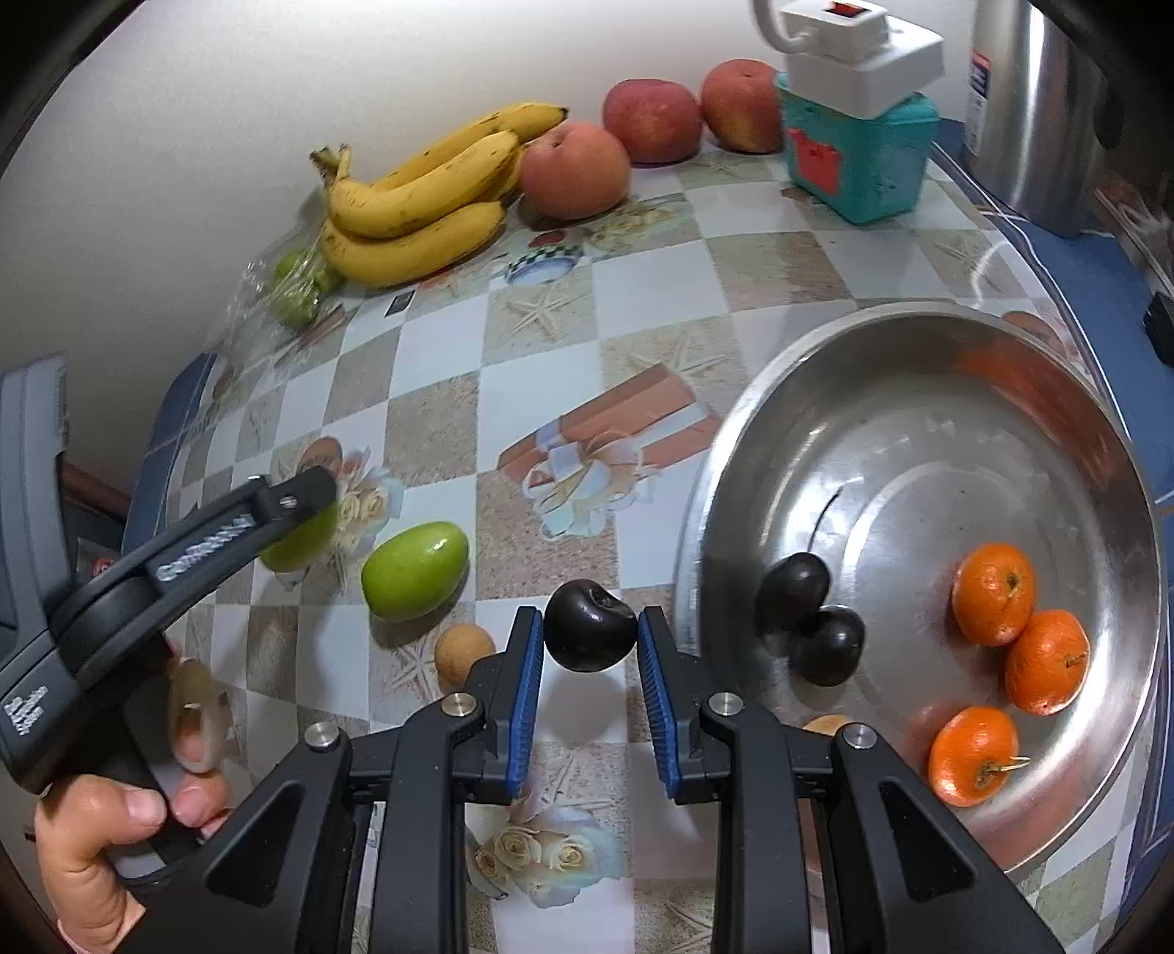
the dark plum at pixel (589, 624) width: 26 mm
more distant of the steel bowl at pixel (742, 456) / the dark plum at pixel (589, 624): The steel bowl
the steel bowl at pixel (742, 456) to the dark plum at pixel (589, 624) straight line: 80 mm
